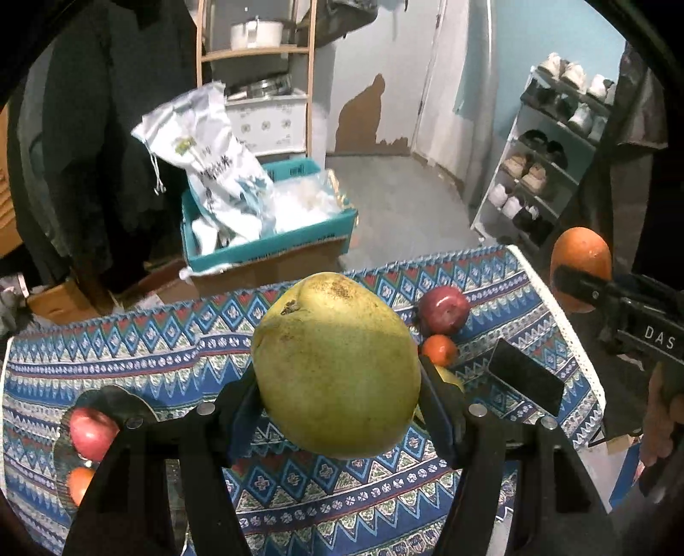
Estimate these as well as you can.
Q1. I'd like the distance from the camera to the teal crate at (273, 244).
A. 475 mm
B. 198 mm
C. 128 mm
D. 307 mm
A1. A

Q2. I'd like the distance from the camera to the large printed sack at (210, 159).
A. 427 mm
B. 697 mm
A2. A

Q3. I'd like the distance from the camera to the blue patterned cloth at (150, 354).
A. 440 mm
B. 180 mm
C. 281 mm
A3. C

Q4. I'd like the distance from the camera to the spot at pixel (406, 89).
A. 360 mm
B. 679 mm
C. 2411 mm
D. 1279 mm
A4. D

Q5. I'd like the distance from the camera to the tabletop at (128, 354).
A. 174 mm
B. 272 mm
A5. B

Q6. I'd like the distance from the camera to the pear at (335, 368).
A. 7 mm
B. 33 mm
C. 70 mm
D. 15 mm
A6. C

